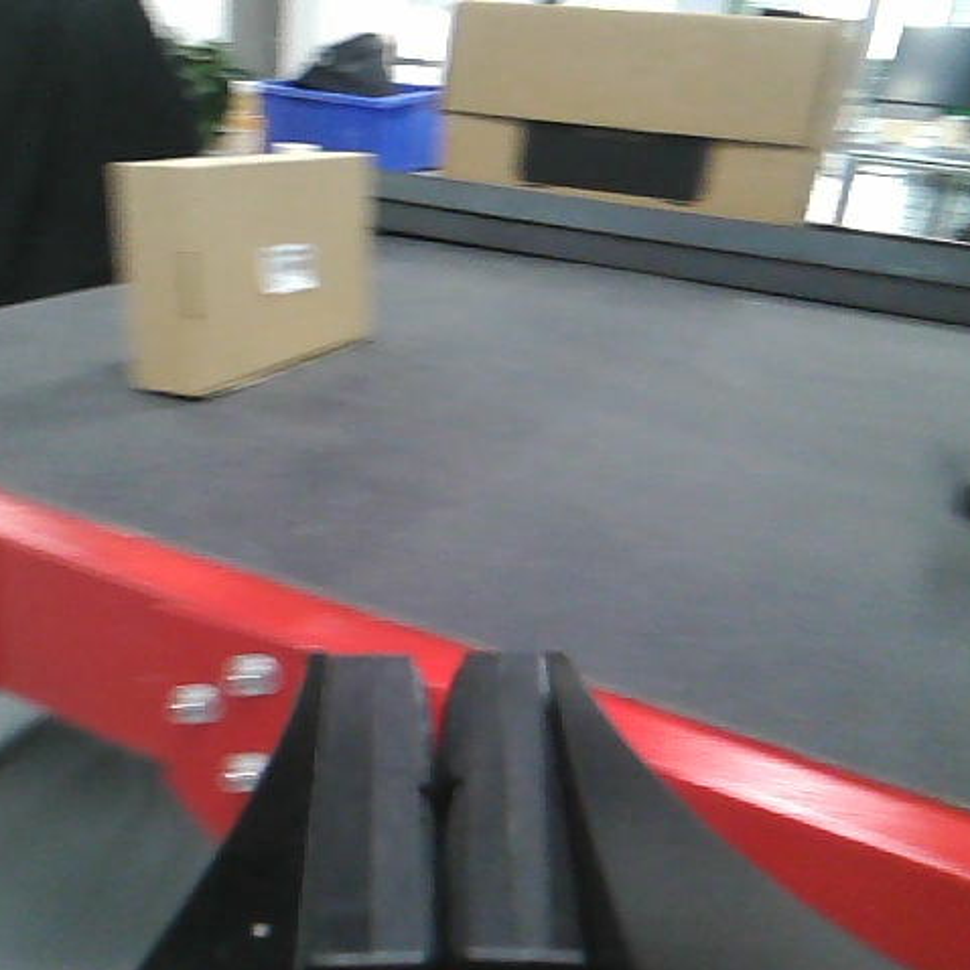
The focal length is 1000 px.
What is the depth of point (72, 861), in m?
1.577
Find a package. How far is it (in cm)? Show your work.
Location: (244, 252)
Endpoints: (240, 157), (252, 380)
Span in the image = sqrt((252 - 240)**2 + (380 - 157)**2) = 223 px
Actual span ~ 15.9 cm
Distance from the camera = focal length * actual span / span in the image = 1000 * 15.9 / 223 = 71.3 cm
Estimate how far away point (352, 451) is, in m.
0.627
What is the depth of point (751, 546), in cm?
54.8
